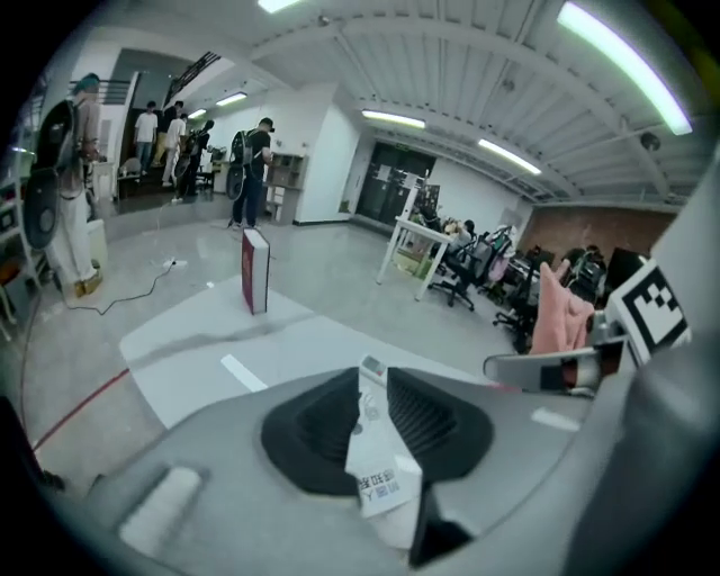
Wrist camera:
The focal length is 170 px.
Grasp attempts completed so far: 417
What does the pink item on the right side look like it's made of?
Soft fabric

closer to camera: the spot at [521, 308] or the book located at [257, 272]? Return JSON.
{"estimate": "book located at [257, 272]"}

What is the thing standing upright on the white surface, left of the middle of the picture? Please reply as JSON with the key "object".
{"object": "book"}

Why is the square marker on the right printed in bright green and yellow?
It isn't; the square marker on the right is black and white.

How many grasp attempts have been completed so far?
417 grasp attempts

